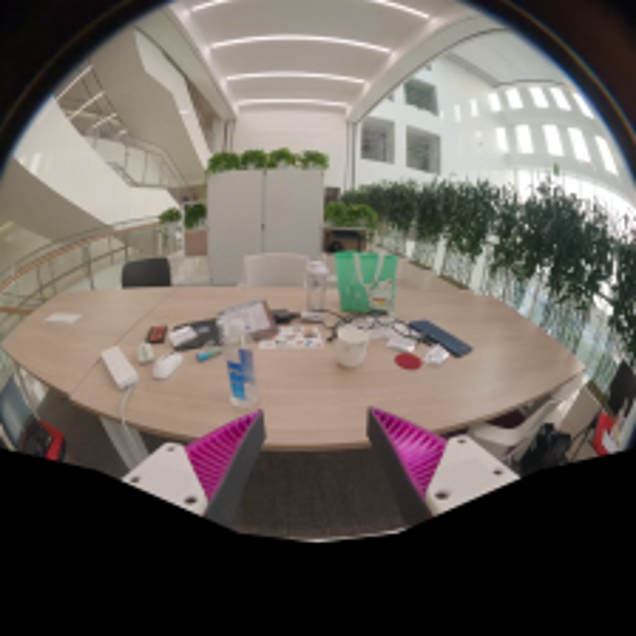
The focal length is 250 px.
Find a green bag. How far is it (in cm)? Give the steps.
Position in the image: (364, 279)
Edge pixels: (366, 254), (366, 310)
Span in pixels = 310 - 254 = 56 px
Actual span ≈ 24.5 cm
Depth = focal length · actual span / span in pixels = 250 · 24.5 / 56 = 109.4 cm
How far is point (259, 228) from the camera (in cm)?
308.3
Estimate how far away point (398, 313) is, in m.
1.119
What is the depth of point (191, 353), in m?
0.715
